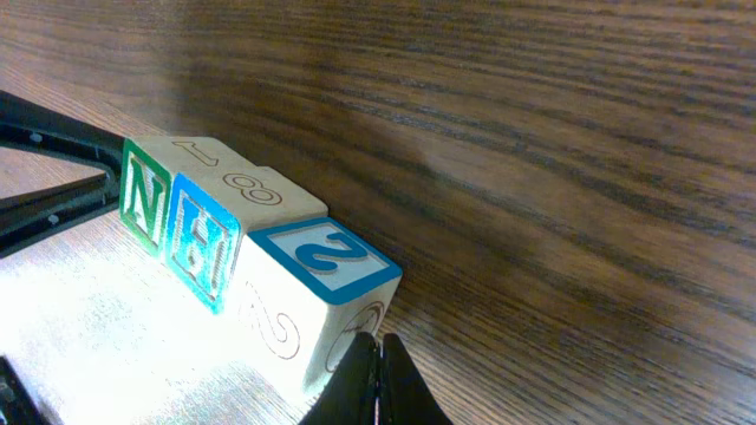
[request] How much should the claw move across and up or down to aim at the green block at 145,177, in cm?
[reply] Roughly 6.7 cm left and 3.4 cm up.
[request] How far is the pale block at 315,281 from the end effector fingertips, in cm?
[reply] About 2.6 cm straight-line.
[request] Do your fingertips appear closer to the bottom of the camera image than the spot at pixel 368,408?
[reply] No.
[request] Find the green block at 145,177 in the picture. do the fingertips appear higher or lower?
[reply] The fingertips are lower in the picture.
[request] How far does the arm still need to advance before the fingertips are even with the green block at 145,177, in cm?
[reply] That'd be 3.2 cm.
